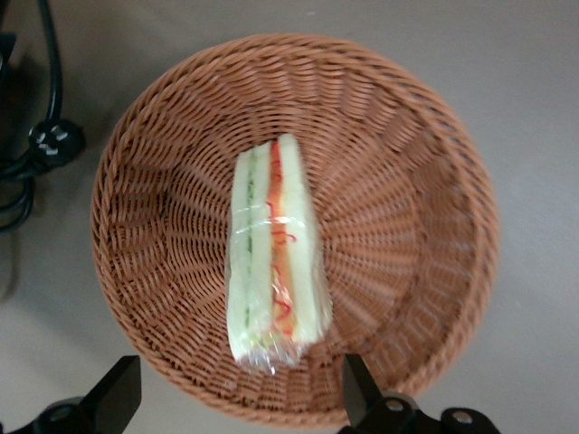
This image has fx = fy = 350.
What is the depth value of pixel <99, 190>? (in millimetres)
246
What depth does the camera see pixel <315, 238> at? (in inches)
8.9
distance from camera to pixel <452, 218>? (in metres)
0.247
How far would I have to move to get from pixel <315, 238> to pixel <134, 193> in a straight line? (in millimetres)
140
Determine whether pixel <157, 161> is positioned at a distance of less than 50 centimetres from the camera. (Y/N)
Y
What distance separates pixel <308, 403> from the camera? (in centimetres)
27.0
